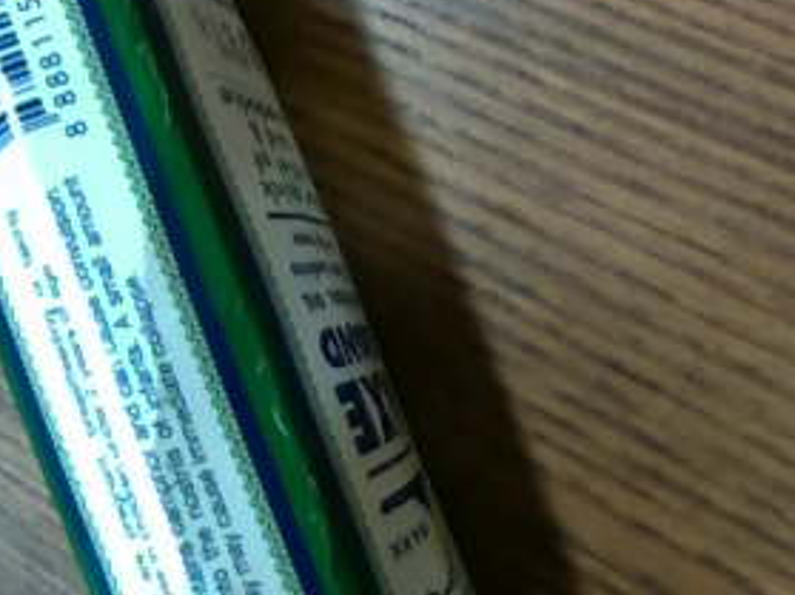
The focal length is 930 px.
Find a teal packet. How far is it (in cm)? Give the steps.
Pixel: (135, 220)
Edge pixels: (17, 402), (341, 260)
Size in pixels = √((341 − 17)² + (402 − 260)²) = 354 px
Real size ≈ 3.2 cm
Distance from the camera = focal length × real size / size in pixels = 930 × 3.2 / 354 = 8.4 cm
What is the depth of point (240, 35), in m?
0.10
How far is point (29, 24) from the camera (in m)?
0.08
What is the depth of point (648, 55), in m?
0.09
